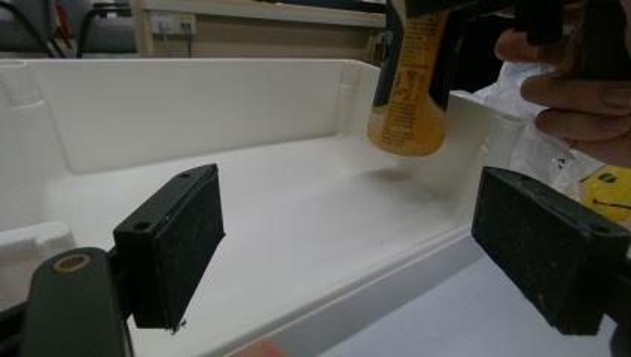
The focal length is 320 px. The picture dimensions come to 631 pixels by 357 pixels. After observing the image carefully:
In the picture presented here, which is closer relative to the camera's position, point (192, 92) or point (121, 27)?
point (192, 92)

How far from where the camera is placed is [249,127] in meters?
0.306

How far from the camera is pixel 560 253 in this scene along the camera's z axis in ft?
0.238

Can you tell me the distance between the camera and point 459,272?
8.07 inches

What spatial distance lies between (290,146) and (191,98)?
10.6 centimetres

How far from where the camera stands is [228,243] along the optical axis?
20.4cm

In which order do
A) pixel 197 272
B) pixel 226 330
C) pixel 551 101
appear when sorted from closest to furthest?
1. pixel 197 272
2. pixel 226 330
3. pixel 551 101

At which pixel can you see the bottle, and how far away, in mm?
(410, 95), 230 mm

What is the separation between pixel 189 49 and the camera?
1389 millimetres

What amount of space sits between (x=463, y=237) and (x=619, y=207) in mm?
164

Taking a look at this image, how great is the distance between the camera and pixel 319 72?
1.065 ft

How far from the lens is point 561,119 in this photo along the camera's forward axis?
0.646ft

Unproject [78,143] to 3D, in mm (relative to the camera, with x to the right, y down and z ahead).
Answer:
(-174, -26, 234)

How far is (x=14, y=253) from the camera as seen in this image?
0.079 metres

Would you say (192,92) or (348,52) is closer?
(192,92)

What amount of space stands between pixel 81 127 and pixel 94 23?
9.617 ft

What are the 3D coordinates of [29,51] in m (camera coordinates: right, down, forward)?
(-2.200, -0.979, 2.464)

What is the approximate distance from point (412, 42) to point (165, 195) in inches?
7.62
